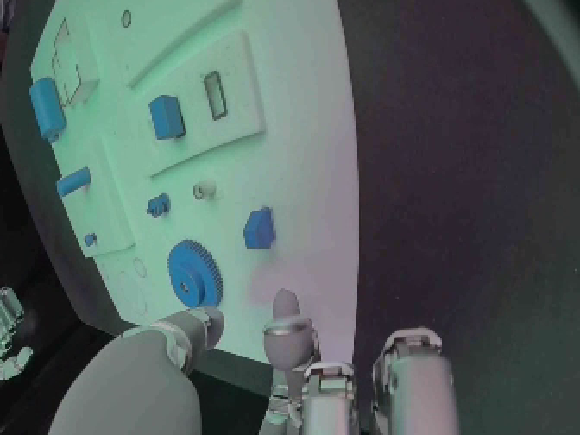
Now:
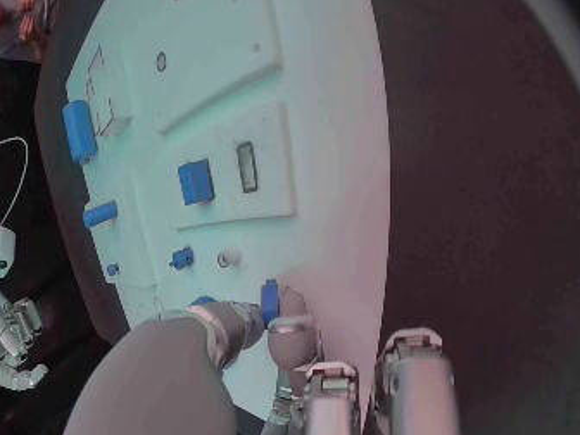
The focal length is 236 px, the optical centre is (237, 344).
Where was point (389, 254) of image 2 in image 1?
[358, 152]
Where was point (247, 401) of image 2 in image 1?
[236, 343]
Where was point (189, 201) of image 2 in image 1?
[162, 135]
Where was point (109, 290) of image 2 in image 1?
[88, 267]
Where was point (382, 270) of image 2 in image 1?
[353, 168]
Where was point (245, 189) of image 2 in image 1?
[215, 116]
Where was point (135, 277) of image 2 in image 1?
[113, 241]
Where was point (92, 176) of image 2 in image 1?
[62, 151]
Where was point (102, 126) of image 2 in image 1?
[70, 95]
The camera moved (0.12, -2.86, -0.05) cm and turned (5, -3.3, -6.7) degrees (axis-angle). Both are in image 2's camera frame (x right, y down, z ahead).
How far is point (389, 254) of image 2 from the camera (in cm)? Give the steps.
Same point in image 1: (358, 152)
Lens distortion: too large to triangulate
Depth by eye ≈ 10.4 cm
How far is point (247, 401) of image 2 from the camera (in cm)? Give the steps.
Same point in image 1: (236, 343)
Lens distortion: too large to triangulate
Depth by eye ≈ 26.0 cm
